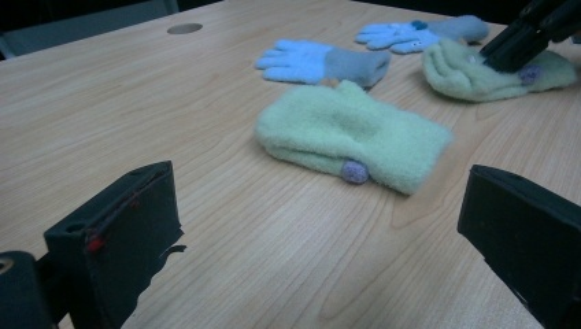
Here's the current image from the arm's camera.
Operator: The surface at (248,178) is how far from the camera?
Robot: 7.2 inches
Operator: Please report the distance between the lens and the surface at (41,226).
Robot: 6.4 inches
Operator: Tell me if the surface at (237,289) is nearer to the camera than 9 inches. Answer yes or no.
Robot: Yes
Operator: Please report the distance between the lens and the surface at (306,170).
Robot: 7.3 inches
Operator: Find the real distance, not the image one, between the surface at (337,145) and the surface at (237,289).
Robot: 3.7 inches
